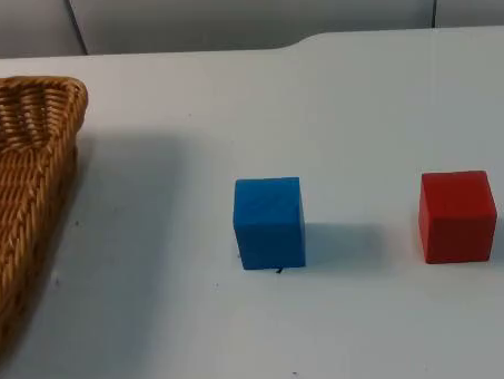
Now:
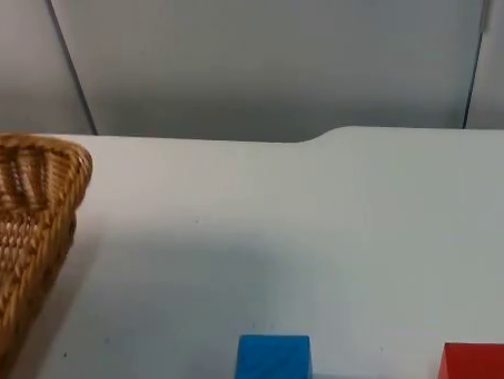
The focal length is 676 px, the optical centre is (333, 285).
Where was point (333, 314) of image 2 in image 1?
[321, 179]
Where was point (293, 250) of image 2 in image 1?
[280, 132]
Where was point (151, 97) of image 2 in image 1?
[140, 22]
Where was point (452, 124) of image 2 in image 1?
[421, 28]
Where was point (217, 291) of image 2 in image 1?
[213, 168]
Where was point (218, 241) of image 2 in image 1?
[211, 130]
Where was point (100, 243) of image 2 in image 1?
[103, 138]
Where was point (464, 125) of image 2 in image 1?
[433, 28]
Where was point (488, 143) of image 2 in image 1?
[456, 38]
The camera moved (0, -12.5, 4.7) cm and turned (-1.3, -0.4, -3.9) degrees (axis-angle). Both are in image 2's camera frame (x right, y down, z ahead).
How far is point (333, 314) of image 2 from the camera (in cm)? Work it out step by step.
Match in image 1: (321, 179)
Lens distortion: small
Corrected for the turn = (321, 179) rotated by (1.3, 0.4, 3.9) degrees = (333, 163)
Disparity in y = 163 − 314 = -151 px
Pixels from centre = 163 − 285 = -122 px
Depth = (focal length × move down − pixels from centre × move ahead) / disparity = (676 × (-12.5) − (-122) × 4.7) / (-151) = (-8450 − (-573.4)) / (-151) = -7876.6 / (-151) = 52.2 cm
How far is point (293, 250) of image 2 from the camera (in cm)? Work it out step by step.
Match in image 1: (280, 132)
Lens distortion: small
Corrected for the turn = (280, 132) rotated by (1.3, 0.4, 3.9) degrees = (296, 113)
Disparity in y = 113 − 250 = -137 px
Pixels from centre = 113 − 285 = -172 px
Depth = (focal length × move down − pixels from centre × move ahead) / disparity = (676 × (-12.5) − (-172) × 4.7) / (-137) = (-8450 − (-808.4)) / (-137) = -7641.6 / (-137) = 55.8 cm
